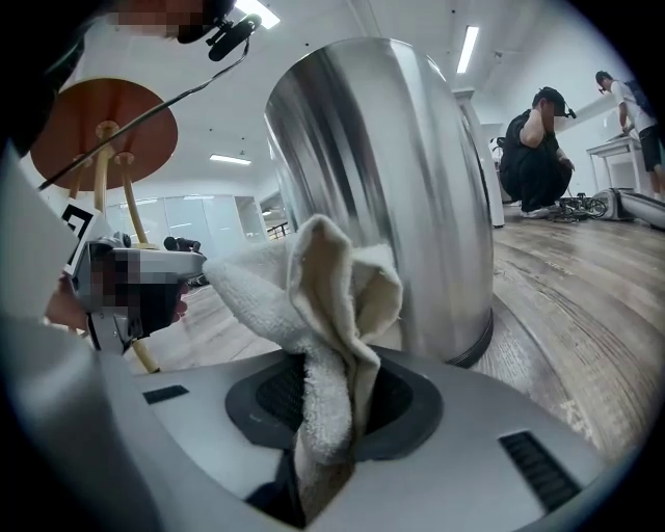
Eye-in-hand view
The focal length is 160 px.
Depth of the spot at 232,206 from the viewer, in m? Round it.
Somewhere near 4.27 meters.
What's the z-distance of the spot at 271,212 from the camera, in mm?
I'd say 5546 millimeters.
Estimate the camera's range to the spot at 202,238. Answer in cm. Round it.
The spot at 202,238 sits about 339 centimeters away.
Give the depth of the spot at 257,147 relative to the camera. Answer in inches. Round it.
About 152 inches from the camera.
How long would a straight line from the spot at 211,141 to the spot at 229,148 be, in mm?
Just about 577 millimeters.
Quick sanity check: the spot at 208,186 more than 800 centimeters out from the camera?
no
